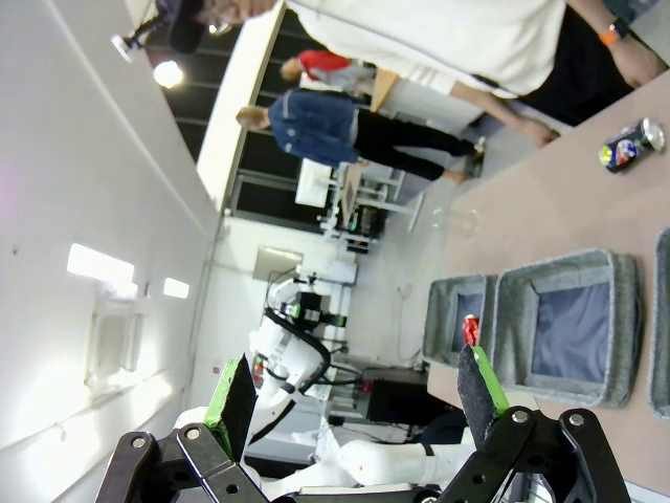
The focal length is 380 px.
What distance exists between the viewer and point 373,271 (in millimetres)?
5383

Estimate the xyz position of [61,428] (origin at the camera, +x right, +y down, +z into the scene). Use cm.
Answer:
(-165.5, 102.1, 176.6)

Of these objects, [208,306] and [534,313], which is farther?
[208,306]

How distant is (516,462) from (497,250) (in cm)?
86.1

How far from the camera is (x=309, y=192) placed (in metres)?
5.423

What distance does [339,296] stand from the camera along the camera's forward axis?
20.547 ft

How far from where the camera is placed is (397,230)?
4.617m

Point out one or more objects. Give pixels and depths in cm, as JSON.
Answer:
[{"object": "baskets", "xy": [571, 267], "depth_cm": 56.5}]

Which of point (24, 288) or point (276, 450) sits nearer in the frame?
point (24, 288)

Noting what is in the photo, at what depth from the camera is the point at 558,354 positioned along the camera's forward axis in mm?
581

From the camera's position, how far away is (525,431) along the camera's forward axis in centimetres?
8.9

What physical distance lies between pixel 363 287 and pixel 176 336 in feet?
9.164

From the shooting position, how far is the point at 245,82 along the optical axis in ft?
17.351

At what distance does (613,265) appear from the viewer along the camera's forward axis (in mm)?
418

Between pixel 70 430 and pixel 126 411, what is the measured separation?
1046 millimetres

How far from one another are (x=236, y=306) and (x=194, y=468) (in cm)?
599.9

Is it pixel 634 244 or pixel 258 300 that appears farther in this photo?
pixel 258 300

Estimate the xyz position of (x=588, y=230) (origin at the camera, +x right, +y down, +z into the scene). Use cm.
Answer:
(44.2, -5.2, 56.4)
